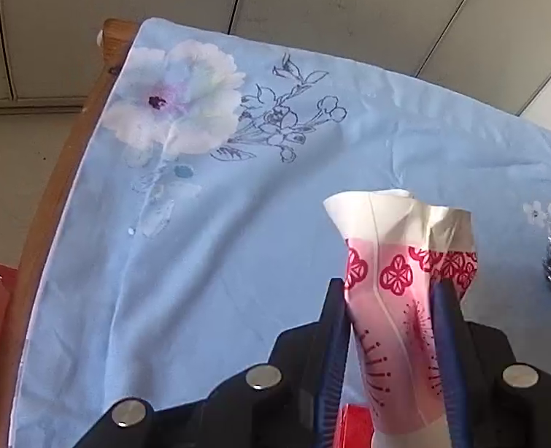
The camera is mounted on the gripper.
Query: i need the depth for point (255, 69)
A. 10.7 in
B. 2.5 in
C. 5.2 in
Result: A.
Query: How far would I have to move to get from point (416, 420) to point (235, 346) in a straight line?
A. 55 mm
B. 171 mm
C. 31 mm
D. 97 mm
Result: D.
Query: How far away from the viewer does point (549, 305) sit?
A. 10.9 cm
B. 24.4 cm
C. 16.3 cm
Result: B.
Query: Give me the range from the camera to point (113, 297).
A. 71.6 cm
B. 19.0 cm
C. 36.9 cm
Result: B.
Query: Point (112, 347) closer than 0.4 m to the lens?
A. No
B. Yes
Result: B.
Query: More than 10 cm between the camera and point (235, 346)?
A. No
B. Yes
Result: B.
